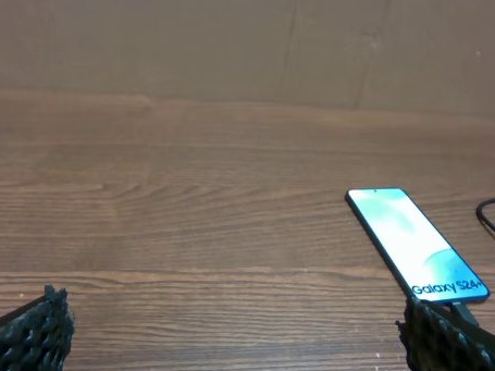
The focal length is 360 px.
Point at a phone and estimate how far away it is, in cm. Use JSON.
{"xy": [436, 276], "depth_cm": 31.8}
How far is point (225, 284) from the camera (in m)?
0.299
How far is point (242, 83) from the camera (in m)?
0.605
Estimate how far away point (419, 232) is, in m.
0.366
